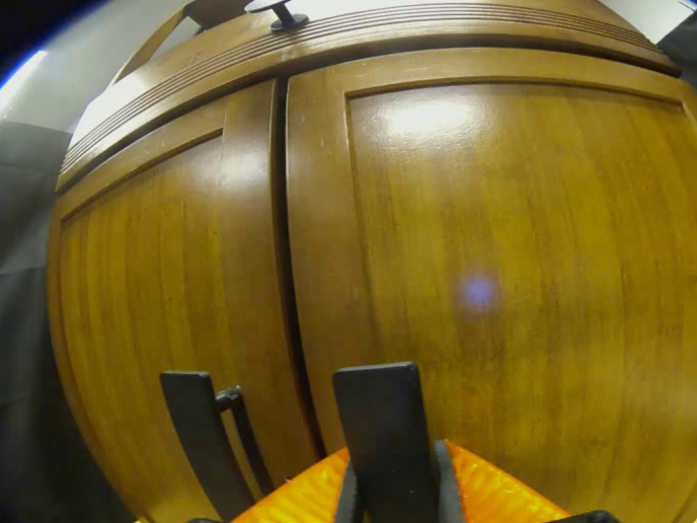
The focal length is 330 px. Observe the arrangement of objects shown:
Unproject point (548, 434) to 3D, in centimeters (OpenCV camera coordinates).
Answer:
(9.1, 8.8, 10.7)

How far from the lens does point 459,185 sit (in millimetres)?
132

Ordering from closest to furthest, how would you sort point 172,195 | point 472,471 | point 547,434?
point 472,471
point 547,434
point 172,195

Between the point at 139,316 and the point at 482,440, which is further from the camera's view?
the point at 139,316

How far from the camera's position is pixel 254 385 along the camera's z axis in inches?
5.74

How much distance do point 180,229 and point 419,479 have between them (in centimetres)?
18.3

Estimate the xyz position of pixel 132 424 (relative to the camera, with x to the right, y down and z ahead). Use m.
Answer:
(-0.172, 0.127, 0.175)

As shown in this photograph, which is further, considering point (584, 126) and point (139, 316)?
point (139, 316)

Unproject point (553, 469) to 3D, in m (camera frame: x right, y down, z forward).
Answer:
(0.098, 0.113, 0.102)

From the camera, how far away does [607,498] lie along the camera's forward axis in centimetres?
8.8

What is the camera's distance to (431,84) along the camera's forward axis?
0.459 ft

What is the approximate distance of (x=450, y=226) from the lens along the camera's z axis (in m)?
0.13

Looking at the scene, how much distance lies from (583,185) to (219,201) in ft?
0.59

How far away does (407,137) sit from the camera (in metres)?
0.14

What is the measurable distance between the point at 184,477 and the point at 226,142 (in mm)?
251

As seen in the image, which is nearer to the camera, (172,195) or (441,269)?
(441,269)

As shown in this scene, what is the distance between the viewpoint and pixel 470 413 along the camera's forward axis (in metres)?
0.12

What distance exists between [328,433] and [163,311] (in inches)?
4.88

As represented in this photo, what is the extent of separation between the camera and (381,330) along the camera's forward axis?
0.440ft

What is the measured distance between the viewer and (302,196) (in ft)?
0.49

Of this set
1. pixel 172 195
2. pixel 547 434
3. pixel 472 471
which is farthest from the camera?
pixel 172 195

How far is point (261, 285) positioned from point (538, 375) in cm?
13.5
